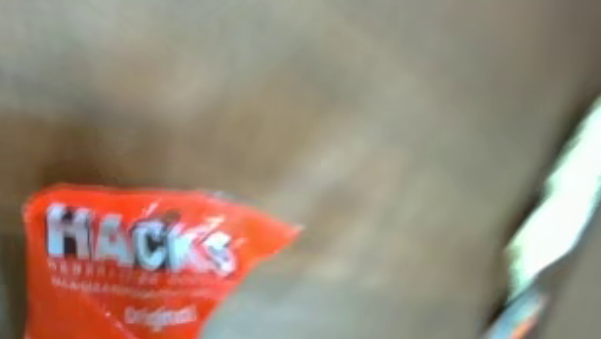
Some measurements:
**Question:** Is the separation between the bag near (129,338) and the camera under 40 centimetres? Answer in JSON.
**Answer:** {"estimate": true}

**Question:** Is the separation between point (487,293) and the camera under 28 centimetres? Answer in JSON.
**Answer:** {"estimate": false}

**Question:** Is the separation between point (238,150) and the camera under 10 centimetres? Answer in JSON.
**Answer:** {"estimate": false}

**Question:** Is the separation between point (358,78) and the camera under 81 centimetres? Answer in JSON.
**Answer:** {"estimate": true}

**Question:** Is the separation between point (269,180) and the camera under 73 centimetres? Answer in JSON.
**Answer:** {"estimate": true}

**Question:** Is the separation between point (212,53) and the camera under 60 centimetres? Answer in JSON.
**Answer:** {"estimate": true}

